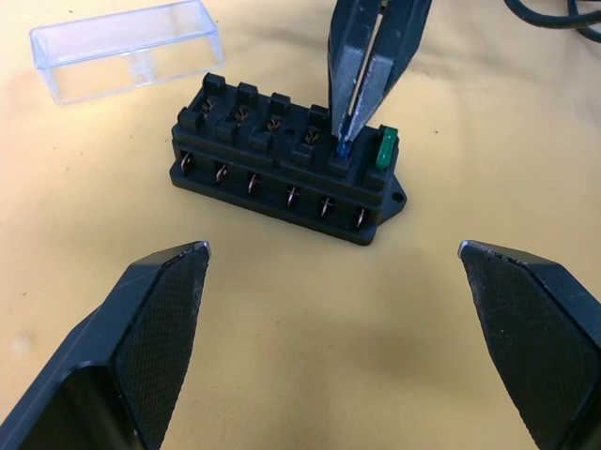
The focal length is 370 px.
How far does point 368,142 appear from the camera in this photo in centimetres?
14.5

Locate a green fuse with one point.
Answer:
[385,149]

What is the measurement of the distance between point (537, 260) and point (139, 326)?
79mm

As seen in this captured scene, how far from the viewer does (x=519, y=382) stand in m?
0.077

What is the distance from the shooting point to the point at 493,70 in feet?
0.693

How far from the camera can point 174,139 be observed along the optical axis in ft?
0.488

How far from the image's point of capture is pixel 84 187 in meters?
0.159

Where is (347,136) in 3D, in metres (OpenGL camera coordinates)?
(0.017, 0.031, -0.132)

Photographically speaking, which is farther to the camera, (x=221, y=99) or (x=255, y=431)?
(x=221, y=99)

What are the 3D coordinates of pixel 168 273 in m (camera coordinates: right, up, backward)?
(-0.027, -0.010, -0.075)

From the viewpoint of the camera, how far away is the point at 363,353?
0.125 metres

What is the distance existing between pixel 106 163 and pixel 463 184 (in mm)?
162

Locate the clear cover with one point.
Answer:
[127,48]

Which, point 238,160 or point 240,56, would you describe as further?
point 240,56

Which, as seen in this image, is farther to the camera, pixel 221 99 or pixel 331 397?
pixel 221 99

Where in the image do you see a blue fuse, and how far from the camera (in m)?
(345,146), 0.134 m

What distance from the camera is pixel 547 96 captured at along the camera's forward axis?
0.204 meters

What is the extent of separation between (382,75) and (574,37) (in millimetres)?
192

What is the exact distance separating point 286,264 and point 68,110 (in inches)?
5.19

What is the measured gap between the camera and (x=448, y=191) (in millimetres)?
166
